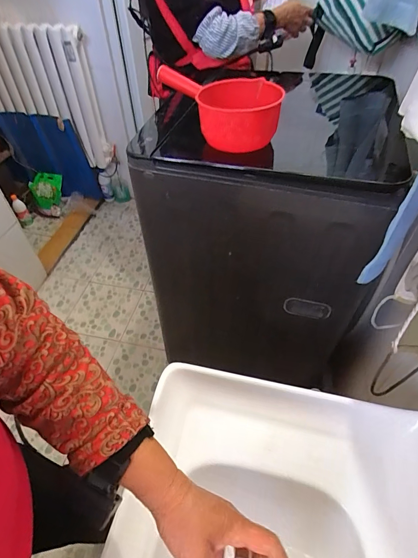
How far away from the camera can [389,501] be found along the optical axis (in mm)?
477

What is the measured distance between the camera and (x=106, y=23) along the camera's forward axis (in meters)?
1.20

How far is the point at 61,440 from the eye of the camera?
31.9 cm

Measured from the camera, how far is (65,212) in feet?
5.86

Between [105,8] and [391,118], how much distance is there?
104.8 cm

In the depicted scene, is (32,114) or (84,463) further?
(32,114)

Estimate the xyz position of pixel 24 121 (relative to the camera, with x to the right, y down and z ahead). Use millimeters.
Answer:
(-884, -750, 1556)

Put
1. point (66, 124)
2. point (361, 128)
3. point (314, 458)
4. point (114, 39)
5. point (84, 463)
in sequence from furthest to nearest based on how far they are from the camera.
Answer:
point (66, 124) > point (114, 39) > point (361, 128) > point (314, 458) > point (84, 463)

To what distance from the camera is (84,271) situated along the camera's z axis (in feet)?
5.37

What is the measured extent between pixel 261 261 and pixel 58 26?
4.056 feet

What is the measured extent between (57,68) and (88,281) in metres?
0.92

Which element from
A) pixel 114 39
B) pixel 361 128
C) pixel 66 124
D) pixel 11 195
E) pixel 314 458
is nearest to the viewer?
pixel 314 458

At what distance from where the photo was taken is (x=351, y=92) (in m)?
1.12

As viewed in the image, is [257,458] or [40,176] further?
[40,176]

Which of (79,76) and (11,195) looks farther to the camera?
(11,195)

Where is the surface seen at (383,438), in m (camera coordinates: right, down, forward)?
(0.272, 0.249, 0.514)

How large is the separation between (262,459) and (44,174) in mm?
1739

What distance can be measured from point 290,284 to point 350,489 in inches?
16.23

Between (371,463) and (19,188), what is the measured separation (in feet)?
6.48

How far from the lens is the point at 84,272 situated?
1.64 m

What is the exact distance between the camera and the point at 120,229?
1825 mm

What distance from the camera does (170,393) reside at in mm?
580

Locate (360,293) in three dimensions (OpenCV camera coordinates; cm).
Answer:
(34.3, 3.3, 75.2)
